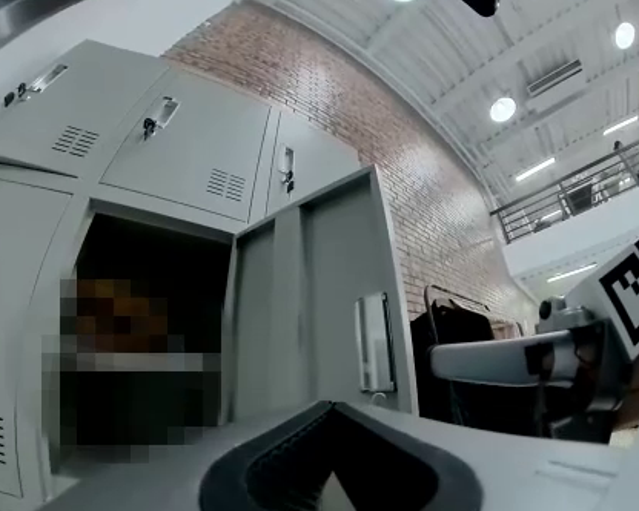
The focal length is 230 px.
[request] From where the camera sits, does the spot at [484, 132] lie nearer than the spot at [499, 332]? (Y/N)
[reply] N
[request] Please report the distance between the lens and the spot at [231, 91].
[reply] About 54 cm.
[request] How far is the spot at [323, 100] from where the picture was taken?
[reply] Somewhere near 178 cm.
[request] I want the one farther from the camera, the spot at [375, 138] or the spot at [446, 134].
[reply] That's the spot at [446, 134].
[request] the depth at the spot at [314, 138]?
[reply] 66 cm.
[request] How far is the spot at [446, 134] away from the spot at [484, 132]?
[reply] It's about 110 cm.
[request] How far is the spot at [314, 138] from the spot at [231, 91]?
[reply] Approximately 26 cm.
